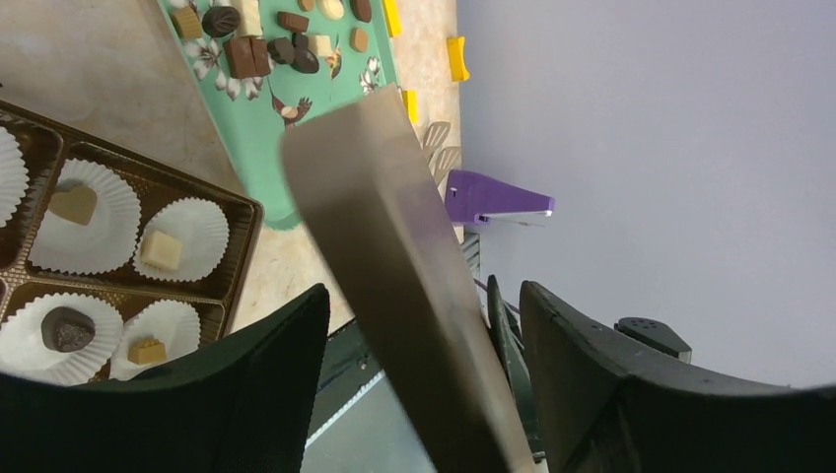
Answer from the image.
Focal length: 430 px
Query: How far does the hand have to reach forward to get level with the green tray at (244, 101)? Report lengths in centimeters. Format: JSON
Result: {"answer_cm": 30.5}
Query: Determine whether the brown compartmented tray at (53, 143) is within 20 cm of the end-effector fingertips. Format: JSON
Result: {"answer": false}
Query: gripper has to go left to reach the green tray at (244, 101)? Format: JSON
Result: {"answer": true}
